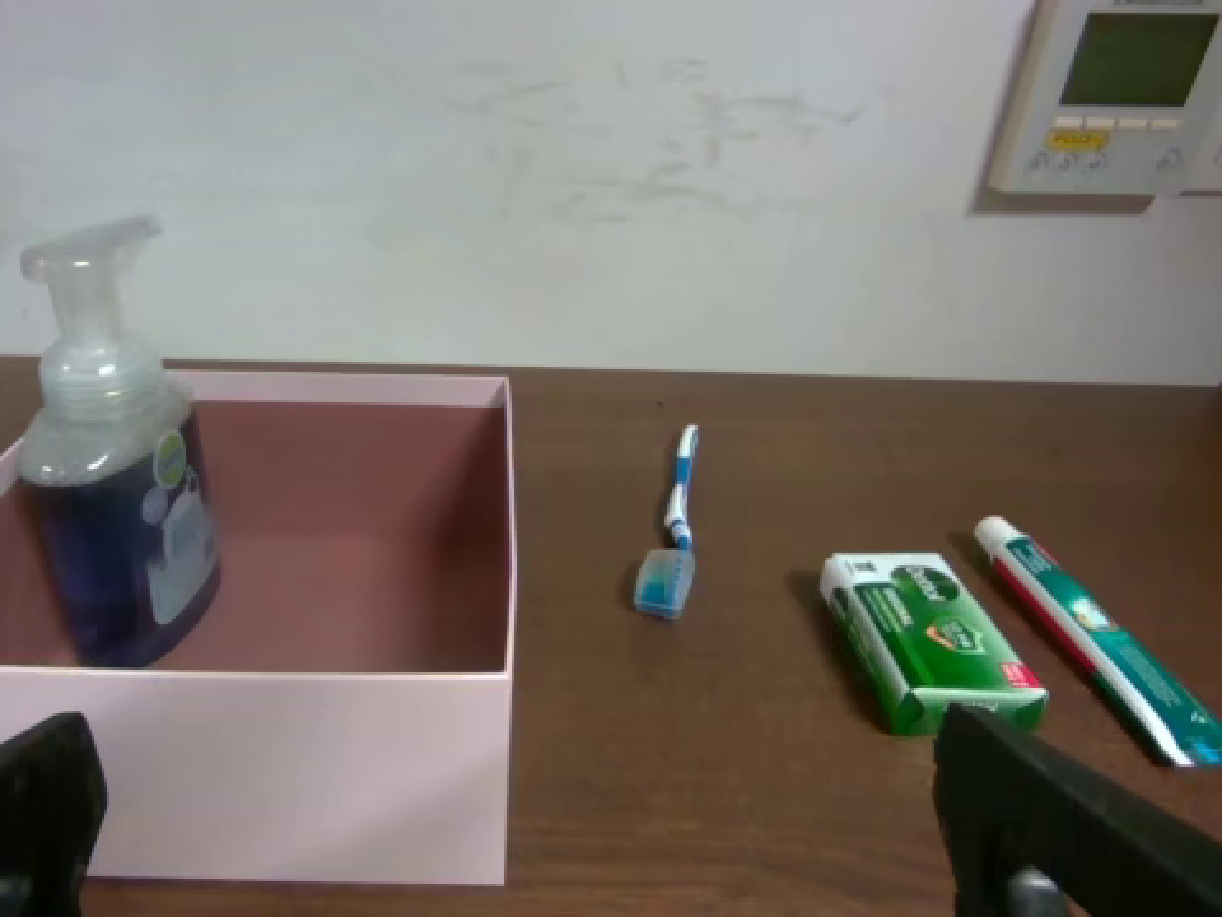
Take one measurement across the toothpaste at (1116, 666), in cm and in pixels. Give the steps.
Physical size ≈ 13.6 cm
Edges: (976, 532), (1217, 762)
Size in pixels = √((1217 − 976)² + (762 − 532)²) = 333 px
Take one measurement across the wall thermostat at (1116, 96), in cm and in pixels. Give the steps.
Physical size ≈ 13.2 cm
Edges: (1013, 94), (1219, 98)
Size in pixels = √((1219 − 1013)² + (98 − 94)²) = 206 px
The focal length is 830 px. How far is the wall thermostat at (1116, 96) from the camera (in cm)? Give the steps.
Depth = focal length × physical size / size in pixels = 830 × 13.2 / 206 = 53.2 cm
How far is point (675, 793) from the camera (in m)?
0.292
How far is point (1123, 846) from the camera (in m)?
0.066
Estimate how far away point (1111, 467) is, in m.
0.516
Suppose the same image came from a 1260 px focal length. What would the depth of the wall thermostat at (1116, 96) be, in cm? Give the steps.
Depth = focal length × physical size / size in pixels = 1260 × 13.2 / 206 = 80.7 cm
